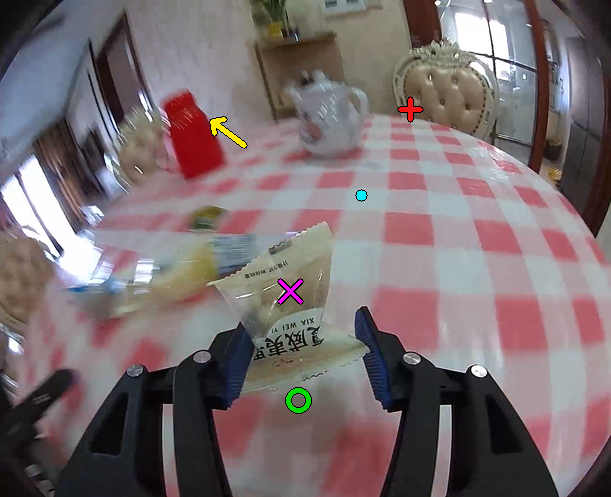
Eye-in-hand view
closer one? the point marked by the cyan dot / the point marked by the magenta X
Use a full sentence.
Of the two, the point marked by the cyan dot and the point marked by the magenta X, the one nearest the camera is the point marked by the magenta X.
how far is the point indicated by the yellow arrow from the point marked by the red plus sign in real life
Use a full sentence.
Measured point to point, the point marked by the red plus sign and the point indicated by the yellow arrow are 111.5 centimeters apart.
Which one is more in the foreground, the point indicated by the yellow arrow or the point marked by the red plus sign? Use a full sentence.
Between the point indicated by the yellow arrow and the point marked by the red plus sign, the one more in the foreground is the point marked by the red plus sign.
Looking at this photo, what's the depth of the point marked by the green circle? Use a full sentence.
From the viewpoint of this photo, the point marked by the green circle is 13.8 centimeters away.
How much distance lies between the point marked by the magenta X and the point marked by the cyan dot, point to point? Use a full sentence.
The distance from the point marked by the magenta X to the point marked by the cyan dot is 24.4 centimeters.
